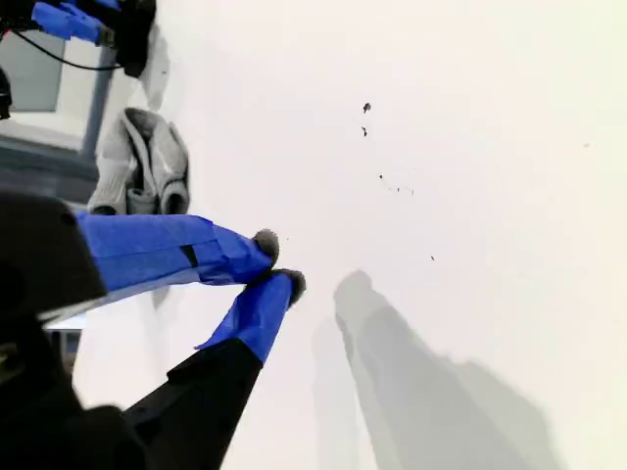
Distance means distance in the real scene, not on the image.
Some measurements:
Pixel (512, 241) is how far from pixel (400, 247)?
3.8 cm
Pixel (512, 241) is how far from the camera?
10.7 cm
Under 30 cm from the camera, pixel (400, 247)?
yes
How much distance separates the camera from pixel (323, 441)?
15.7 cm
Given pixel (500, 100) and pixel (202, 297), return the one farther from the camera.
pixel (202, 297)
